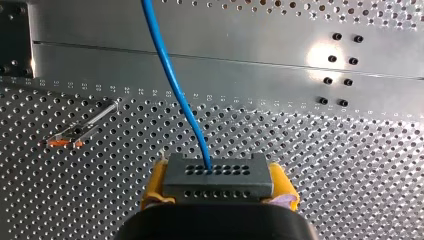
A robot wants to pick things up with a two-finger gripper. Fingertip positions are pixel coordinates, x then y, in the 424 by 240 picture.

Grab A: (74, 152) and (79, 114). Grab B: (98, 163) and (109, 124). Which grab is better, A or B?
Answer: A

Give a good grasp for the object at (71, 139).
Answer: [[39, 129], [111, 138]]

